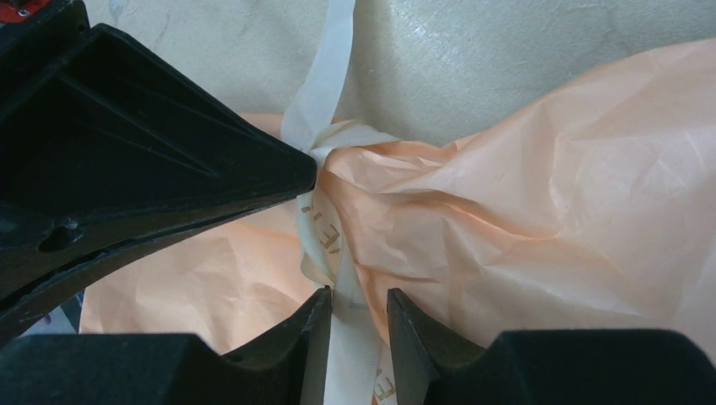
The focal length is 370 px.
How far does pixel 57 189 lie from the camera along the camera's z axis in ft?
0.31

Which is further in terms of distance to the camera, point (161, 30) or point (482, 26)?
point (161, 30)

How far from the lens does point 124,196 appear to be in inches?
4.05

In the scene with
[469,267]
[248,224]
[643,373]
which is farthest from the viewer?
[248,224]

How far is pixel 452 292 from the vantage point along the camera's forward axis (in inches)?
5.30

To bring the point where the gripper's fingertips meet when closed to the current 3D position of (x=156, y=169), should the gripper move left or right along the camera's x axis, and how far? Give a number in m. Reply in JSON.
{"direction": "left", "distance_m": 0.061}

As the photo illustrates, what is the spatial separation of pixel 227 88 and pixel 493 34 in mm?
169

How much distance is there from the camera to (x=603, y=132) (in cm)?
11.0

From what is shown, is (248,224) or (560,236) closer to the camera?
(560,236)

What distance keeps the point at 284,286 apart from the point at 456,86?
0.456 ft

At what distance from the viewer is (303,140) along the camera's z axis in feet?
0.52

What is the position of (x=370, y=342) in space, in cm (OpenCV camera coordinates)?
(0.2, 5.8, 15.6)

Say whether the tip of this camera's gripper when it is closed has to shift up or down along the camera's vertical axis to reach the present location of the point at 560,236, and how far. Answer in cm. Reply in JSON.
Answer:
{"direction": "up", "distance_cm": 2.6}

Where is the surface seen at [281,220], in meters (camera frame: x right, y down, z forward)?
(-0.043, 0.007, 0.191)

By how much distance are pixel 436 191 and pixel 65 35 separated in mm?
122

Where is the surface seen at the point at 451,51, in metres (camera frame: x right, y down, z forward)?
(0.042, -0.075, 0.174)

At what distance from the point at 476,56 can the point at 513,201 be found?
8.4cm

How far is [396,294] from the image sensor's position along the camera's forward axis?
130 mm

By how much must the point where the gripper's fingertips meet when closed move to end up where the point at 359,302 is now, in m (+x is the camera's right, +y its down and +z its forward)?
(0.000, 0.004, 0.008)

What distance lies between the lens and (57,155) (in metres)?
0.10

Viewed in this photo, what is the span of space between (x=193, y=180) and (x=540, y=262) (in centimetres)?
11.3

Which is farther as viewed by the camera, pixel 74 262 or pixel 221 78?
pixel 221 78

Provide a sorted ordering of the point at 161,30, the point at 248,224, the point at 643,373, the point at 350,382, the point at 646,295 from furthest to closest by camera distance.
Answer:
1. the point at 161,30
2. the point at 248,224
3. the point at 350,382
4. the point at 646,295
5. the point at 643,373

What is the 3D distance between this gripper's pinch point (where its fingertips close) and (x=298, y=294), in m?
0.07

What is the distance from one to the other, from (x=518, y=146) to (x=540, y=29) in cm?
7.1

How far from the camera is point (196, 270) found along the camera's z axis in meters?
0.22

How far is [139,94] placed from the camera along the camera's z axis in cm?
12.0
